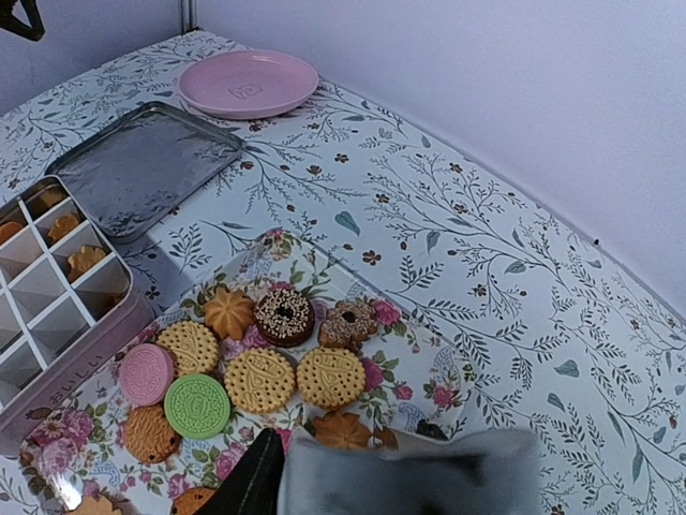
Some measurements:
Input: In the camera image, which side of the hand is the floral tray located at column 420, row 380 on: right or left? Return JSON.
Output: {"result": "right"}
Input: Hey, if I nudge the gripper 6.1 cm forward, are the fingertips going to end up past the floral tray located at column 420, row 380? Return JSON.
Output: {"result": false}
